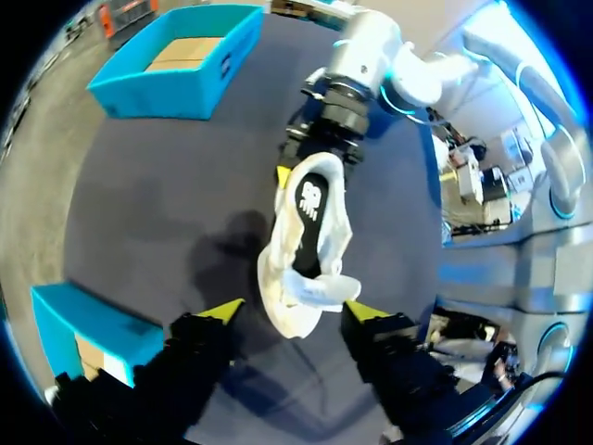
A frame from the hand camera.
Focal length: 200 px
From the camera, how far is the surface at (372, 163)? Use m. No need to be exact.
It's about 0.41 m away.
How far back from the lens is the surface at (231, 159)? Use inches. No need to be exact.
I'd say 13 in.
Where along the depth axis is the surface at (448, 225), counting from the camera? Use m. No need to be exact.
Depth: 0.99 m.
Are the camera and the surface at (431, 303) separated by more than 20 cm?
Yes
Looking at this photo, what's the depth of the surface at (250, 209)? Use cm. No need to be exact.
Approximately 33 cm.
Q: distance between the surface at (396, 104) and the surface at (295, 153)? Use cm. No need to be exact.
Best guess: 24 cm.
